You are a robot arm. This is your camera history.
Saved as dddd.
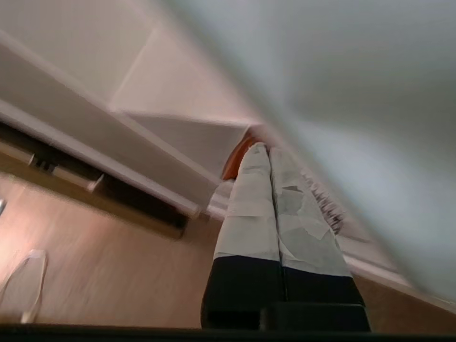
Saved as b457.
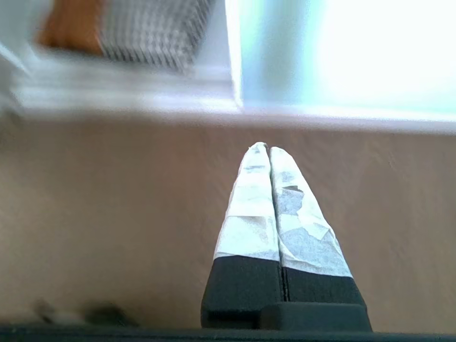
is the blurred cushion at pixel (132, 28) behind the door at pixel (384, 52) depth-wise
yes
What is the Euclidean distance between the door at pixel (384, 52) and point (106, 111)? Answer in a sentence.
The estimated distance from point (106, 111) to the door at pixel (384, 52) is 69.2 cm.
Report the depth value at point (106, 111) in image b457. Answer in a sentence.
The depth of point (106, 111) in image b457 is 84.4 cm.
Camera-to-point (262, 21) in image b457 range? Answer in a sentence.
The distance between the lens and point (262, 21) in image b457 is 47.2 cm.
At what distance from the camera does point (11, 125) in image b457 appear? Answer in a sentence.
From where the picture was taken, point (11, 125) in image b457 is about 90.9 cm away.
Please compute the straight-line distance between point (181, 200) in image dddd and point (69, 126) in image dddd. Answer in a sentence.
Point (69, 126) in image dddd lies at a distance from point (181, 200) in image dddd of about 39.9 cm.
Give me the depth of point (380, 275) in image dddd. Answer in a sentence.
The range from the camera to point (380, 275) in image dddd is 66.2 cm.
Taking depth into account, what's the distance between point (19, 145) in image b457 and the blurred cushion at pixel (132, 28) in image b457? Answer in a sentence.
The real-world distance between point (19, 145) in image b457 and the blurred cushion at pixel (132, 28) in image b457 is approximately 49.0 cm.
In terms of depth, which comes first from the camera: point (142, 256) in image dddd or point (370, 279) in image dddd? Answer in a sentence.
When point (142, 256) in image dddd and point (370, 279) in image dddd are compared by distance to the camera, the closer is point (370, 279) in image dddd.
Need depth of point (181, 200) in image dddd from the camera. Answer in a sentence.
Point (181, 200) in image dddd appears at a camera distance of 98.5 cm.
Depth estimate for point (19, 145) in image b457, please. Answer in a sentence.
Point (19, 145) in image b457 lies at roughly 89.8 cm from the camera.
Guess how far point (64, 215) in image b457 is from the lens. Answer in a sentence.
Relative to the camera, point (64, 215) in image b457 sits at a depth of 84.2 cm.
